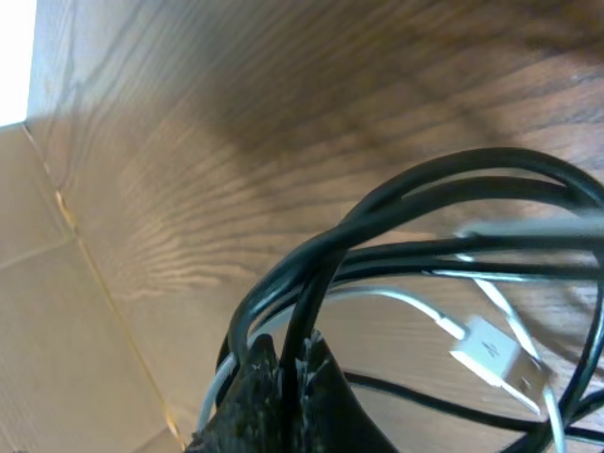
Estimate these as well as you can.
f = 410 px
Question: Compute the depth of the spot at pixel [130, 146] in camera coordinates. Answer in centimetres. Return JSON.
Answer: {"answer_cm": 38.7}

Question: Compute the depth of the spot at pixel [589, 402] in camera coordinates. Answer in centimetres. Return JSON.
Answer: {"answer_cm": 16.1}

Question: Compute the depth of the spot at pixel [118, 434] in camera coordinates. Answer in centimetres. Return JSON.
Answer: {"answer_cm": 68.7}

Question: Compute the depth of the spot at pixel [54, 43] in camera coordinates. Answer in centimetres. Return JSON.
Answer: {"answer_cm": 42.9}

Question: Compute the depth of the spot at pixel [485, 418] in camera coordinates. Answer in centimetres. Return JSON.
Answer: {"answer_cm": 19.7}

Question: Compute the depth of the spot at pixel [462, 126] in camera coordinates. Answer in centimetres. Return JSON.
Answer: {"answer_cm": 15.7}

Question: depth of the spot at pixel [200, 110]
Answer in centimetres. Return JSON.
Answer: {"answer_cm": 27.7}

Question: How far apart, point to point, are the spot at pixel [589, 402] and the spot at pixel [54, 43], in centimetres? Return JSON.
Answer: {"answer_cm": 53.8}

